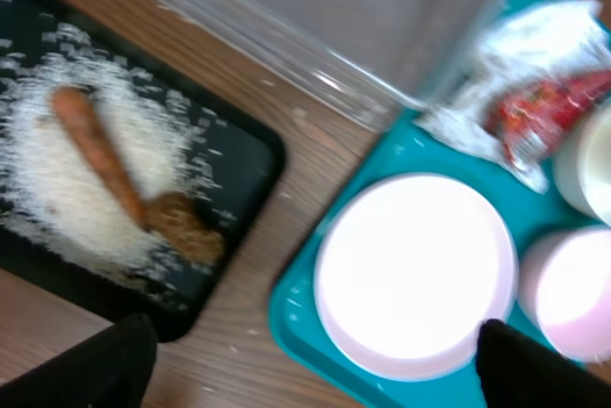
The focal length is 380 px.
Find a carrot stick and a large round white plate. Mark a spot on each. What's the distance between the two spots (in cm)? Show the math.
Carrot stick: pixel (72, 106), depth: about 27.4 cm
Large round white plate: pixel (417, 262), depth: about 35.2 cm
Offset across the image: about 30.0 cm
Depth offset = 35.2 - 27.4 = 7.8 cm
Straight-line distance = sqrt(offset across the image^2 + depth offset^2) = sqrt(30.0^2 + 7.8^2) = 31.0 cm
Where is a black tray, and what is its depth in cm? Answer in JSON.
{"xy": [248, 169], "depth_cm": 32.4}
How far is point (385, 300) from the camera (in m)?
0.350
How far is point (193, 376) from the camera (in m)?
0.334
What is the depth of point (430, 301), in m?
0.358
